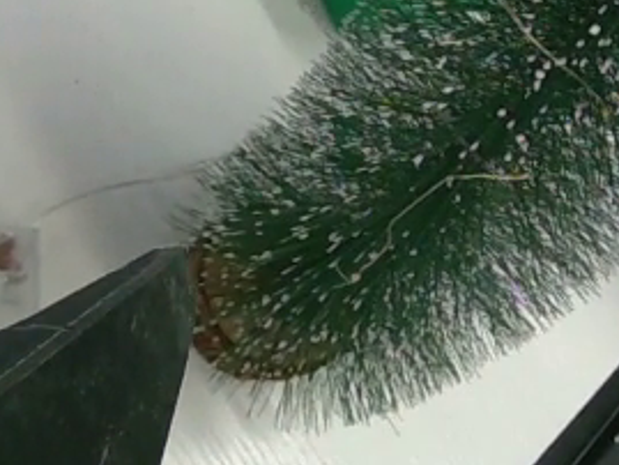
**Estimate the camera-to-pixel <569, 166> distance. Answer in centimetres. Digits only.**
22.2

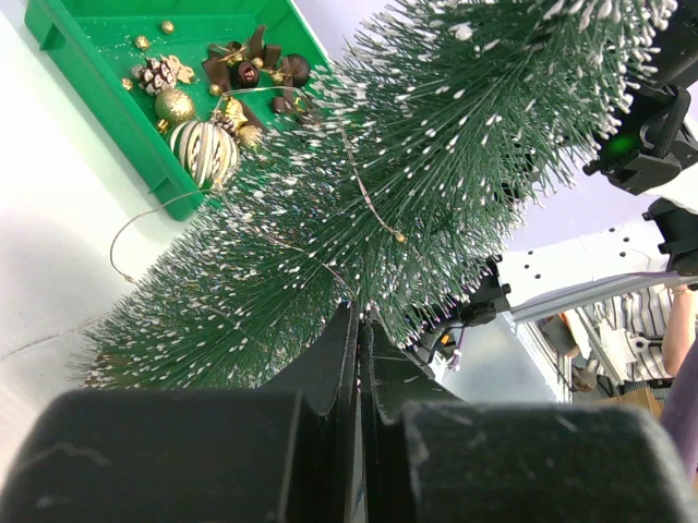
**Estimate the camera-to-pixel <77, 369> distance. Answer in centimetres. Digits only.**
30.7

